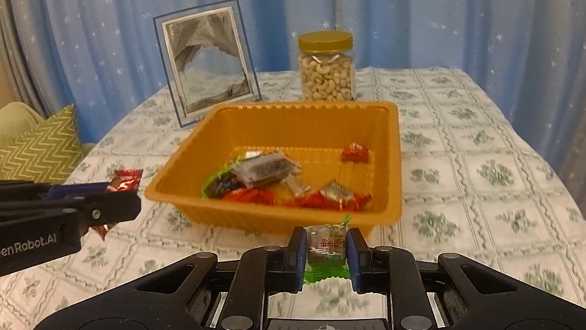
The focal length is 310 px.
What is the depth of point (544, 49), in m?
0.66
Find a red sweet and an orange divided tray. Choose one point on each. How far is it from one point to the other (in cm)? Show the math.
Red sweet: at (355, 153), depth ≈ 40.4 cm
Orange divided tray: at (312, 134), depth ≈ 43.4 cm
Difference across the image ≈ 6.5 cm
Depth difference = 43.4 − 40.4 = 3.0 cm
Distance = √(difference across the image² + depth difference²) = √(6.5² + 3.0²) = 7.2 cm
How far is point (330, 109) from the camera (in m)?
0.41
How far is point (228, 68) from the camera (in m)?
0.55
